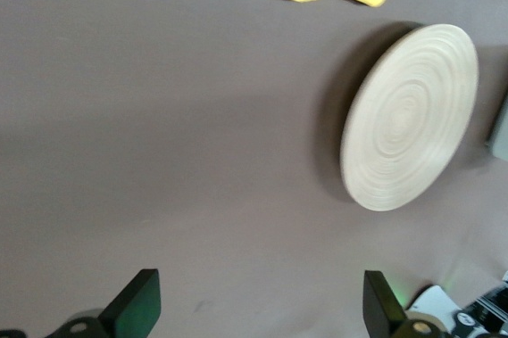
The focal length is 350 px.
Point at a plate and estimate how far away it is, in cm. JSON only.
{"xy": [414, 102], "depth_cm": 55.0}
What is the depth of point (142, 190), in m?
0.370
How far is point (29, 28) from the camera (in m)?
0.264
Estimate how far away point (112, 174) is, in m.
0.345
